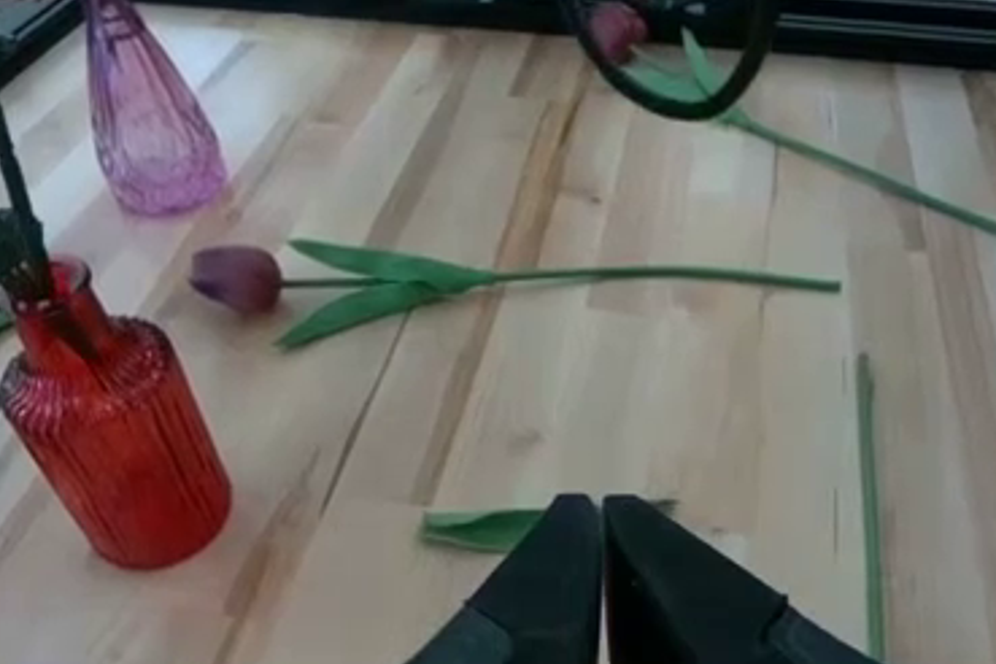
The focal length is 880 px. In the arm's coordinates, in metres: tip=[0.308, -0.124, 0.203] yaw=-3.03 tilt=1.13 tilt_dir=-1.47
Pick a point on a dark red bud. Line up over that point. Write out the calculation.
Dark red bud: pixel (233, 276)
Going straight down, the gripper lands: below the picture
Error right in the picture ≈ -0.149 m
Error up in the picture ≈ 0.279 m
Picture right, in the arm's axes = (cos(yaw), sin(yaw)) = (cos(-3.03), sin(-3.03)) = (-0.994, -0.111)
Picture up, in the arm's axes = (-sin(yaw), cos(yaw)) = (0.111, -0.994)
Move = error right * picture right + error up * picture up = -0.149 * (-0.994, -0.111) + 0.279 * (0.111, -0.994) = (0.179, -0.261) m
New position = tip + move = (0.308, -0.124) + (0.179, -0.261) = (0.487, -0.385) m
Distance to move = sqrt(0.179^2 + (-0.261)^2) = 0.316 m
Lined up before moving (within 0.02 m)? 0.316 >= 0.02, so no
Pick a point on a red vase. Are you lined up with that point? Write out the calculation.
Red vase: pixel (101, 411)
Going straight down, the gripper lands: below the picture
Error right in the picture ≈ -0.148 m
Error up in the picture ≈ 0.134 m
Picture right, in the arm's axes = (cos(yaw), sin(yaw)) = (cos(-3.03), sin(-3.03)) = (-0.994, -0.111)
Picture up, in the arm's axes = (-sin(yaw), cos(yaw)) = (0.111, -0.994)
Move = error right * picture right + error up * picture up = -0.148 * (-0.994, -0.111) + 0.134 * (0.111, -0.994) = (0.162, -0.117) m
New position = tip + move = (0.308, -0.124) + (0.162, -0.117) = (0.470, -0.241) m
Distance to move = sqrt(0.162^2 + (-0.117)^2) = 0.200 m
Lined up (within 0.02 m)? 0.200 >= 0.02, so no
